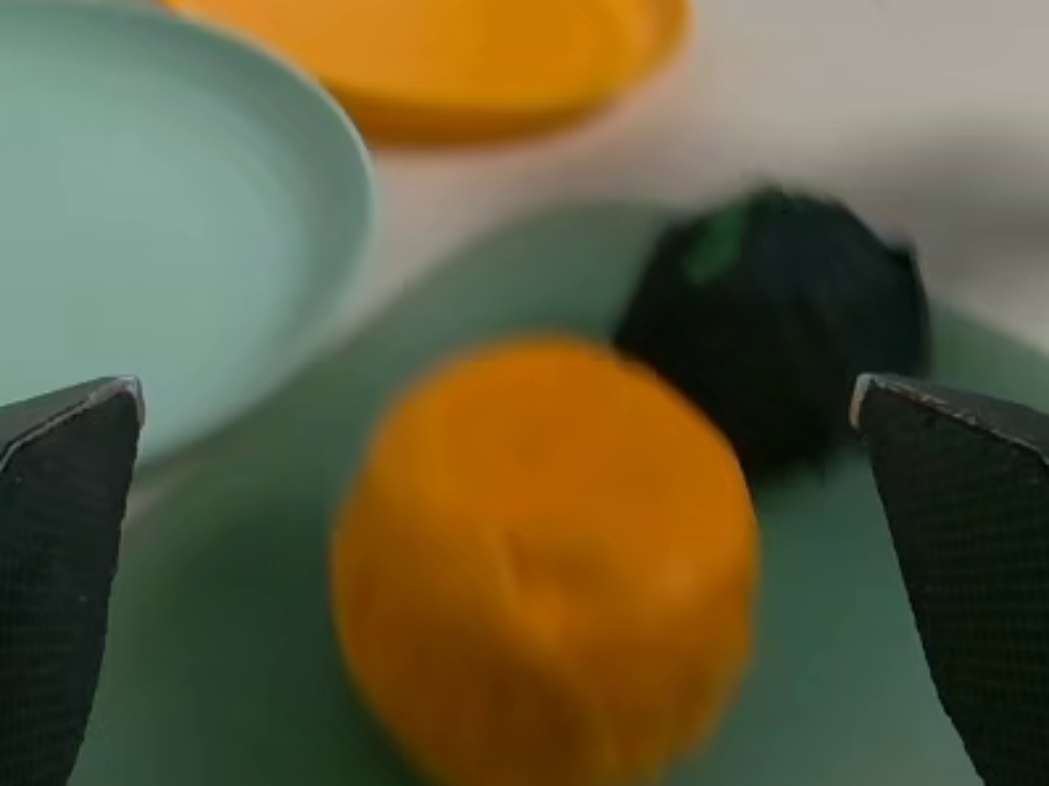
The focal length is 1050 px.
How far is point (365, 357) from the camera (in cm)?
24.4
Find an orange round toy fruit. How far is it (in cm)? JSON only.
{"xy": [546, 563], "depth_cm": 13.9}
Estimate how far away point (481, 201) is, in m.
0.299
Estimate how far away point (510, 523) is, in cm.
14.2
